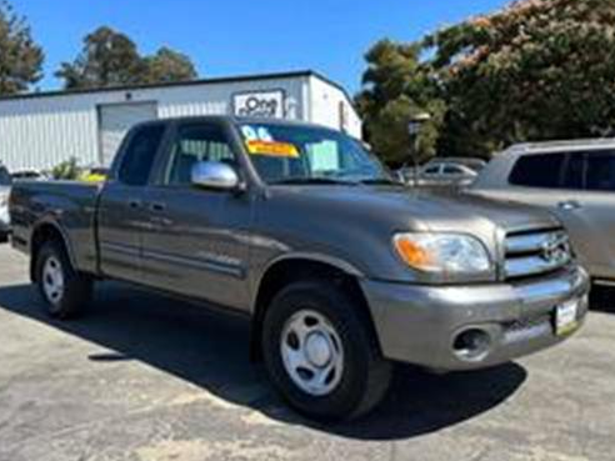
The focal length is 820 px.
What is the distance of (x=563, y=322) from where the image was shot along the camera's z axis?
4.91m

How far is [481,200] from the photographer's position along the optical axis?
518cm

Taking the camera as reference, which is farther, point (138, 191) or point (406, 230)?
point (138, 191)

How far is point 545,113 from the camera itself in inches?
581

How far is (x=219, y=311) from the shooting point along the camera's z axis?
18.6 feet

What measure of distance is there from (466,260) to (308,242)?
936 millimetres

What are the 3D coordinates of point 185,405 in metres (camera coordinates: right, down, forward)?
(-0.77, 1.10, 5.17)

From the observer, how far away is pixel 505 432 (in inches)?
185

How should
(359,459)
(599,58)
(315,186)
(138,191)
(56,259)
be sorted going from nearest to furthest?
1. (359,459)
2. (315,186)
3. (138,191)
4. (56,259)
5. (599,58)

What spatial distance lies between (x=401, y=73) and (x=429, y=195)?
43819mm

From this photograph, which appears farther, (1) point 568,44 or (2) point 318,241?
(1) point 568,44

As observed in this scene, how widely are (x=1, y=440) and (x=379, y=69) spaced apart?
153 feet

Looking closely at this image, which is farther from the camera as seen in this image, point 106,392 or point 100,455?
point 106,392

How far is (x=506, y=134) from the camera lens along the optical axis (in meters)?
16.5

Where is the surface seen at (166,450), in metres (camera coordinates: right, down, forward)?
(-0.76, 1.19, 4.42)

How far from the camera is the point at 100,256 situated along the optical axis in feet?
22.9

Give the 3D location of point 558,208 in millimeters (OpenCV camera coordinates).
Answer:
(2587, -233, 8536)

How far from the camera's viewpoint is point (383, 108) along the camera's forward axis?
47472mm

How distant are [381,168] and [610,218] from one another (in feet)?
9.70

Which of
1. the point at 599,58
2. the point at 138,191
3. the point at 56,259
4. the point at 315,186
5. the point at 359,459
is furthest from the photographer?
the point at 599,58

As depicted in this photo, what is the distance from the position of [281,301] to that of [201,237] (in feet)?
3.17

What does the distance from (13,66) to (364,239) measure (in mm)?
65581

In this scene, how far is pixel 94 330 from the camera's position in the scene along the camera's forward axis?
24.0 ft
